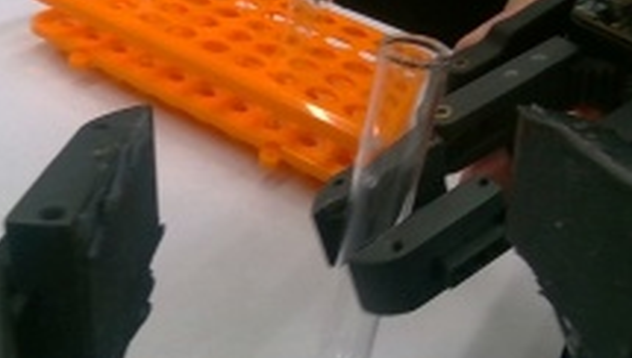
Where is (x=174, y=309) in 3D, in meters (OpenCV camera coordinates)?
(-0.057, 0.053, 0.258)

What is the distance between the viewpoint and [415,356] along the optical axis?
26.8cm

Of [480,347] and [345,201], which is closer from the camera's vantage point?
[345,201]

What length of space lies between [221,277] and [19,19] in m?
0.264

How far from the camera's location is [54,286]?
7.2 centimetres

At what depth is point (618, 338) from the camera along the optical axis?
3.13 inches

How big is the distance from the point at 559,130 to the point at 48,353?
0.244ft

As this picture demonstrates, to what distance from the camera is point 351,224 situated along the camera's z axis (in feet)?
0.518

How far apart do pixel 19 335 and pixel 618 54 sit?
0.165 metres

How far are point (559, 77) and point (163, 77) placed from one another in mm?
237

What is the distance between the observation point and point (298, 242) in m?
0.307

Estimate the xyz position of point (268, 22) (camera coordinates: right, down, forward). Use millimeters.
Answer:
(-29, -96, 382)

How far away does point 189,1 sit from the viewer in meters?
0.388

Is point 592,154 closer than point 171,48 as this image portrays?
Yes

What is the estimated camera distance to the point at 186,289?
26.8 centimetres

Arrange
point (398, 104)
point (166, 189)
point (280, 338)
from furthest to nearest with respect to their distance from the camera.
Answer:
point (166, 189) → point (280, 338) → point (398, 104)

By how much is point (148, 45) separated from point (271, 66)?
70 millimetres

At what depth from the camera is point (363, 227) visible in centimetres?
15.9

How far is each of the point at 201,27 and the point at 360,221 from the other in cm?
23.5

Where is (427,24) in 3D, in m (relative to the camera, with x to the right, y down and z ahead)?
(0.195, -0.273, 1.130)

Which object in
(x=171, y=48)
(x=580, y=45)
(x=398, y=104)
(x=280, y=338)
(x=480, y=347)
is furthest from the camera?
(x=171, y=48)

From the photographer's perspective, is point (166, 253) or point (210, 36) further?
point (210, 36)

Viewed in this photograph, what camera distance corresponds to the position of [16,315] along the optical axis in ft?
0.231
